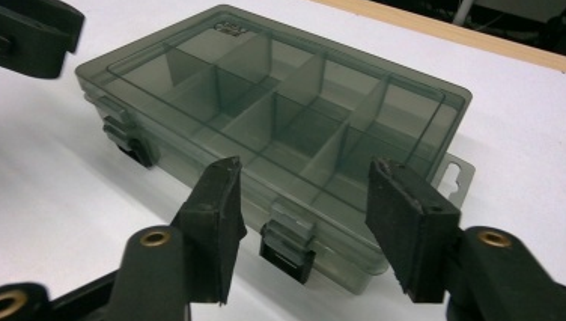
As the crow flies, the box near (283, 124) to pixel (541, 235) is 6.3 inches.
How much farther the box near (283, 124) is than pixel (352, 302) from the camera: 2.2 inches.
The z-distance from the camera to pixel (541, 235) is 7.2 inches.
